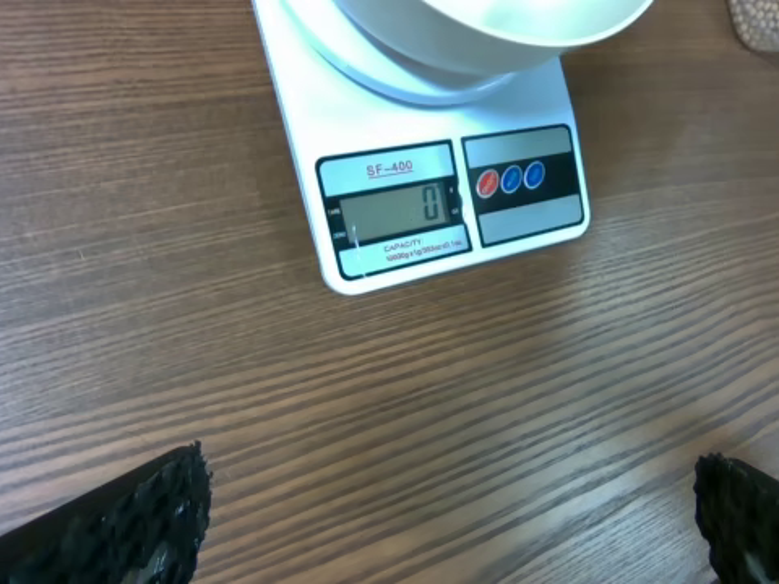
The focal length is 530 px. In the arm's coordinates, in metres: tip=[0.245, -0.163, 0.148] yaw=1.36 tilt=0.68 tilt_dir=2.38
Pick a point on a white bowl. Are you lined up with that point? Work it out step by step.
White bowl: at (476, 38)
Going straight down, the gripper lands at: (323, 400)
Error right in the picture ~ 0.030 m
Error up in the picture ~ 0.129 m
Picture right, in the arm's axes = (cos(yaw), sin(yaw)) = (cos(1.36), sin(1.36)) = (0.209, 0.978)
Picture up, in the arm's axes = (-sin(yaw), cos(yaw)) = (-0.978, 0.209)
Move = error right * picture right + error up * picture up = 0.030 * (0.209, 0.978) + 0.129 * (-0.978, 0.209) = (-0.120, 0.056) m
Target = tip + move = (0.245, -0.163) + (-0.120, 0.056) = (0.125, -0.107) m
Distance to move = sqrt((-0.120)**2 + 0.056**2) = 0.132 m
Lined up (within 0.02 m)? 0.132 >= 0.02, so no
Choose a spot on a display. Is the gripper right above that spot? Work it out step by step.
Display: at (387, 213)
Going straight down, the gripper lands at: (323, 400)
Error right in the picture ~ 0.021 m
Error up in the picture ~ 0.086 m
Picture right, in the arm's axes = (cos(yaw), sin(yaw)) = (cos(1.36), sin(1.36)) = (0.209, 0.978)
Picture up, in the arm's axes = (-sin(yaw), cos(yaw)) = (-0.978, 0.209)
Move = error right * picture right + error up * picture up = 0.021 * (0.209, 0.978) + 0.086 * (-0.978, 0.209) = (-0.080, 0.039) m
Target = tip + move = (0.245, -0.163) + (-0.080, 0.039) = (0.165, -0.124) m
Distance to move = sqrt((-0.080)**2 + 0.039**2) = 0.089 m
Lined up (within 0.02 m)? 0.089 >= 0.02, so no
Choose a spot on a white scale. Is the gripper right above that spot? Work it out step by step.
White scale: at (437, 151)
Going straight down, the gripper lands at: (323, 400)
Error right in the picture ~ 0.045 m
Error up in the picture ~ 0.118 m
Picture right, in the arm's axes = (cos(yaw), sin(yaw)) = (cos(1.36), sin(1.36)) = (0.209, 0.978)
Picture up, in the arm's axes = (-sin(yaw), cos(yaw)) = (-0.978, 0.209)
Move = error right * picture right + error up * picture up = 0.045 * (0.209, 0.978) + 0.118 * (-0.978, 0.209) = (-0.106, 0.069) m
Target = tip + move = (0.245, -0.163) + (-0.106, 0.069) = (0.139, -0.094) m
Distance to move = sqrt((-0.106)**2 + 0.069**2) = 0.126 m
Lined up (within 0.02 m)? 0.126 >= 0.02, so no
